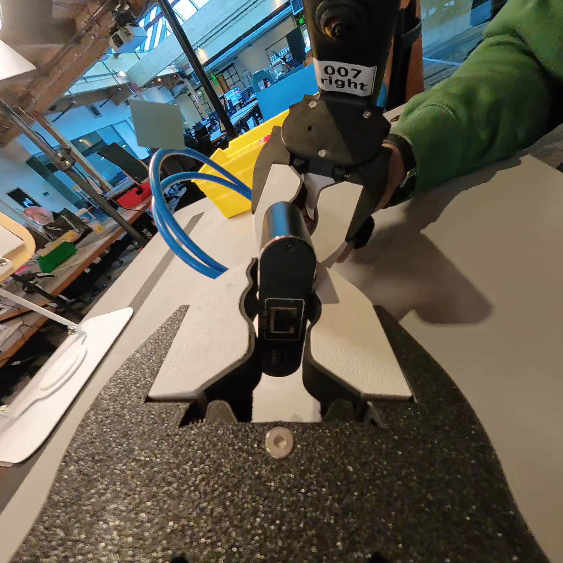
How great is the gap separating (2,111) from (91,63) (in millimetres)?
6710

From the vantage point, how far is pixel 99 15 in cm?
414.3

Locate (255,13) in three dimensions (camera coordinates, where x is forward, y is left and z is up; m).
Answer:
(4.871, 0.541, 5.518)

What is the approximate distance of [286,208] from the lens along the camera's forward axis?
0.356 ft

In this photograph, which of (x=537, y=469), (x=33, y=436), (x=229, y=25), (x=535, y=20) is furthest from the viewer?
(x=229, y=25)

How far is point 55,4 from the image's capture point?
143.94 inches

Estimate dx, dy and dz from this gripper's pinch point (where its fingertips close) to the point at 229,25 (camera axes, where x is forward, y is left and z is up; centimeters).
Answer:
(480.8, 108.4, 536.6)

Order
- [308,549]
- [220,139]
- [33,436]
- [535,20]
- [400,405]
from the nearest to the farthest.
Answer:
[308,549]
[400,405]
[535,20]
[33,436]
[220,139]

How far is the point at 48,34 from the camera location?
13.266 feet

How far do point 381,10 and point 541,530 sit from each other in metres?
0.235

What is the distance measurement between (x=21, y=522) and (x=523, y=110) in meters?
0.604

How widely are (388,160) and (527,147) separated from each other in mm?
216

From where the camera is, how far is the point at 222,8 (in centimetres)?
480.0

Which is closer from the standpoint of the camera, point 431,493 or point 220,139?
point 431,493

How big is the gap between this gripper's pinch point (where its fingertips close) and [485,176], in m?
0.274

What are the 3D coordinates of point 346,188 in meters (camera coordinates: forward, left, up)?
(0.161, -0.044, 0.064)

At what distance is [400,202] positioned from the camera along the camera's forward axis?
10.72 inches

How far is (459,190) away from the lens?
264 millimetres

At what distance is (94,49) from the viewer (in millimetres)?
4609

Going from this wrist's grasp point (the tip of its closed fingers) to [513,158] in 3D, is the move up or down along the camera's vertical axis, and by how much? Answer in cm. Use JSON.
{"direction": "up", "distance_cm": 12.2}

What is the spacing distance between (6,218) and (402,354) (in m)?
0.588

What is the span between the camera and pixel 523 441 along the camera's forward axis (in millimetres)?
119

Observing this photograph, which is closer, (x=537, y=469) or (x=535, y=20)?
(x=537, y=469)

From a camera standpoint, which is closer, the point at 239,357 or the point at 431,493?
the point at 431,493

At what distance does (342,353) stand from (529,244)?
0.217 meters

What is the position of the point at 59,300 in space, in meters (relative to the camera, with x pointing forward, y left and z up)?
(1.308, 1.230, -0.106)

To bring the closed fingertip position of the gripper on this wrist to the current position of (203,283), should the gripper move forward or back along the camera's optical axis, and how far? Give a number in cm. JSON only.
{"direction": "forward", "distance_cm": 23.4}
